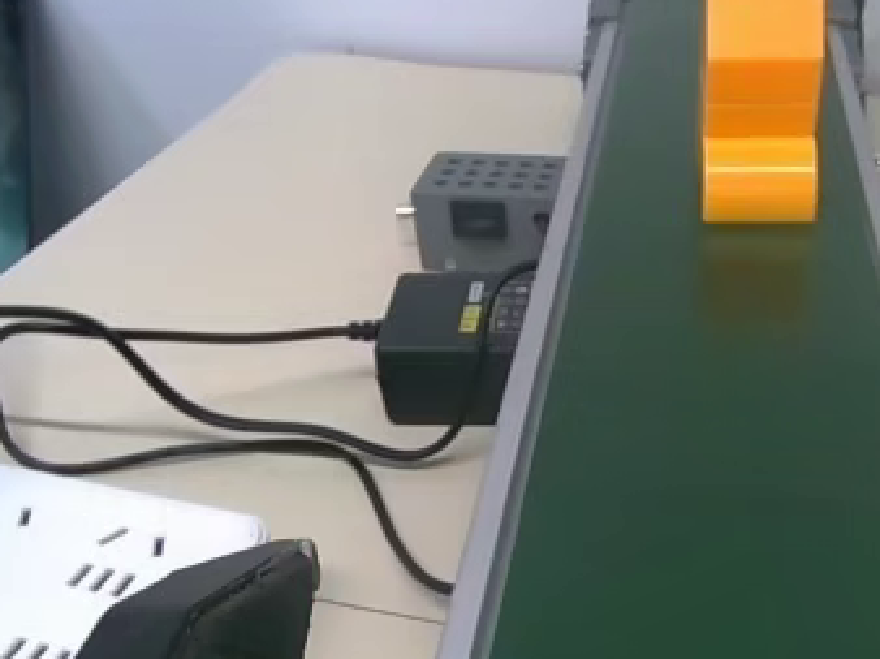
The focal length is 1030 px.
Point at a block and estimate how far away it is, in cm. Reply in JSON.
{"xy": [764, 84], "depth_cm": 27.8}
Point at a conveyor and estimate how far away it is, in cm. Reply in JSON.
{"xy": [753, 634], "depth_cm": 18.3}
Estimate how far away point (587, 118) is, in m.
0.362
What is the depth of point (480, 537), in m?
0.204
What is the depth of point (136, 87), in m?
0.692
